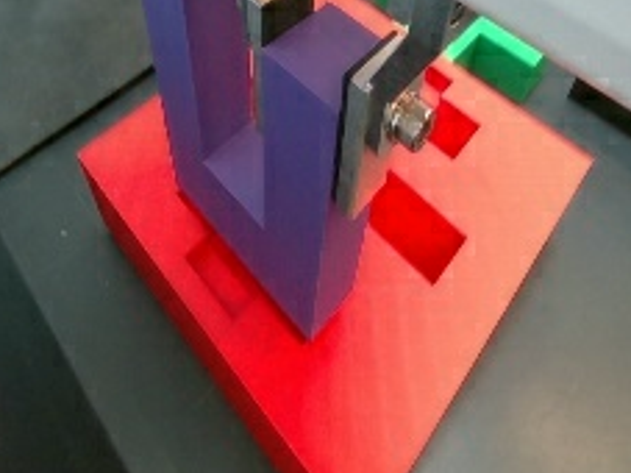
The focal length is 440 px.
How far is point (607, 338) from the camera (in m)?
0.273
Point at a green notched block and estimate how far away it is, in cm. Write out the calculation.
Pixel: (510, 65)
Edges: (462, 35), (537, 82)
Apparent span = √((537 − 462)² + (82 − 35)²) = 89 px
Real span ≈ 7.1 cm
Depth = focal length × real span / apparent span = 440 × 7.1 / 89 = 35.1 cm
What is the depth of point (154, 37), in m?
0.191
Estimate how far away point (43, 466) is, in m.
0.180
